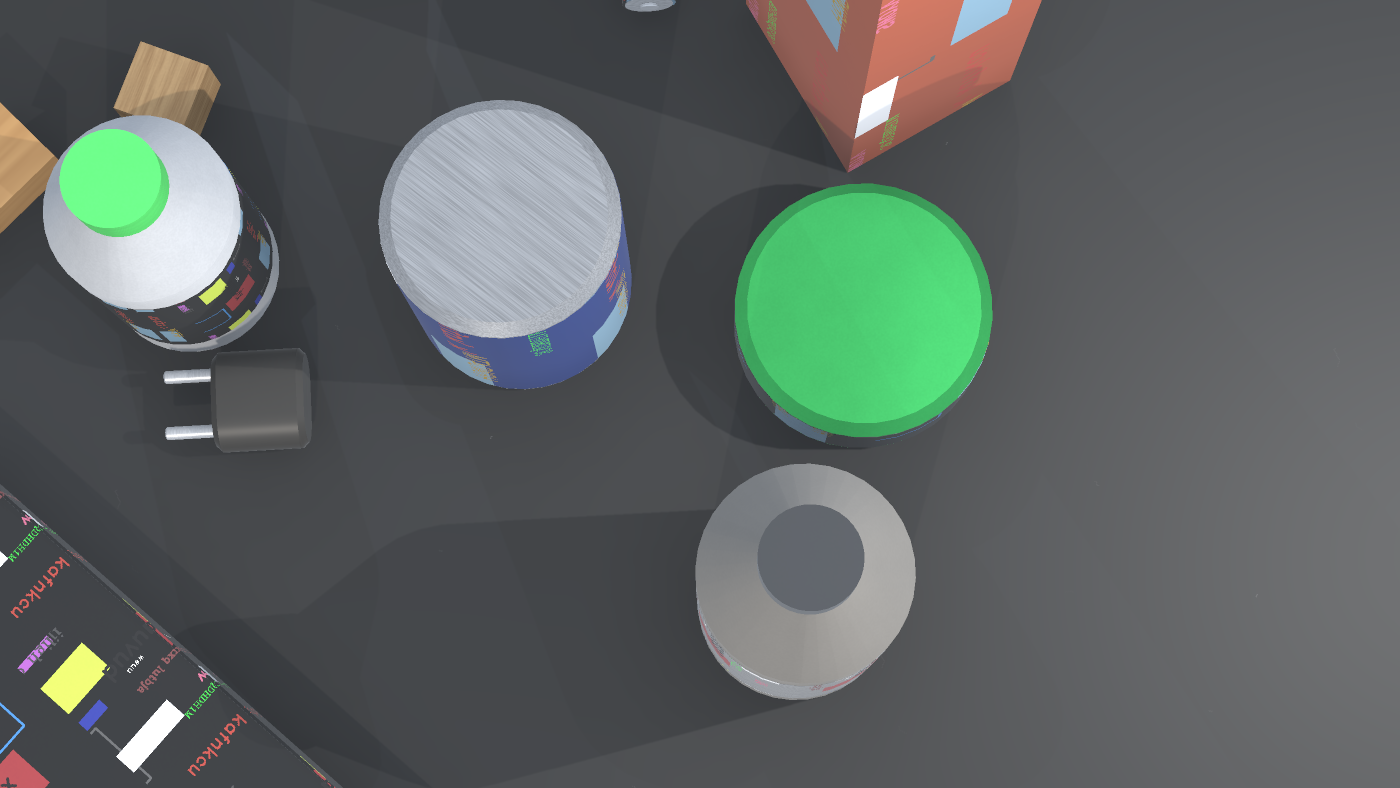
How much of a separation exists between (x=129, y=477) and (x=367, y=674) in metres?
0.105

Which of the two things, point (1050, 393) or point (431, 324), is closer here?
point (431, 324)

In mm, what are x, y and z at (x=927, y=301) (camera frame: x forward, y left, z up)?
(929, -75, 30)

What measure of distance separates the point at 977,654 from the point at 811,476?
5.52 inches

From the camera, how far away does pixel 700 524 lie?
95.3 centimetres

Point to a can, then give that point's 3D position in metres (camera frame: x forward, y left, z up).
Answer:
[862, 315], at (0.928, -0.053, 0.026)

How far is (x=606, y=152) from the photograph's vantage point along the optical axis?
0.973m

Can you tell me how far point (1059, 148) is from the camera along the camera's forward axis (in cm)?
97.2

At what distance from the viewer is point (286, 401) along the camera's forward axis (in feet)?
3.076

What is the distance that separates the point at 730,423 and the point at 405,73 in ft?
0.544

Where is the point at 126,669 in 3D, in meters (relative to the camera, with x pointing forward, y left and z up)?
(0.925, 0.187, -0.090)

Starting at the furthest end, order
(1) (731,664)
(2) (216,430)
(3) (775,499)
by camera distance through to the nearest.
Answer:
(2) (216,430), (1) (731,664), (3) (775,499)

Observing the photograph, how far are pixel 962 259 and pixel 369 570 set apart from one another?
22.4 centimetres

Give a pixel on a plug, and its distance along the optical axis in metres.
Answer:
(253, 400), 0.938 metres

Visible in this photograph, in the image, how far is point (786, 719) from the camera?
943 mm

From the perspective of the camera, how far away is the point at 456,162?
86.0 centimetres

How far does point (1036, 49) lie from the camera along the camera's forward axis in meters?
0.977

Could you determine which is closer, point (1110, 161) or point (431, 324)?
point (431, 324)

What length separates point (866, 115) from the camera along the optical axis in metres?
0.898
